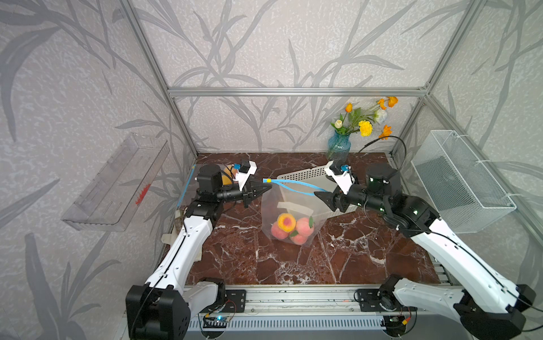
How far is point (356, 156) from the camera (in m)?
1.22
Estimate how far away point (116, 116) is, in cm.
70.4
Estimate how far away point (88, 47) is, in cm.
60.3
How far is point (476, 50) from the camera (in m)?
0.74
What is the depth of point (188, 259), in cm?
46.5
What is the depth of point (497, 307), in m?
0.38
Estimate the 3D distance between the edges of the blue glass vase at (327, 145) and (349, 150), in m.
0.12
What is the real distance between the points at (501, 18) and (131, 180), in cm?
135.9
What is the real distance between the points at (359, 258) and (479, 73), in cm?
80.4
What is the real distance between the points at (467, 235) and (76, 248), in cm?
127.2
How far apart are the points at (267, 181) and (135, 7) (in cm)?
76.6
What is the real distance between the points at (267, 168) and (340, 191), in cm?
66.6
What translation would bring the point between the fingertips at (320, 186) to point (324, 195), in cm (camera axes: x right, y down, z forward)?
-0.1, 2.1, -7.0
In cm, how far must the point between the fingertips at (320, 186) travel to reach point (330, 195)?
9.0
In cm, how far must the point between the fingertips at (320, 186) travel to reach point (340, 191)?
10.1
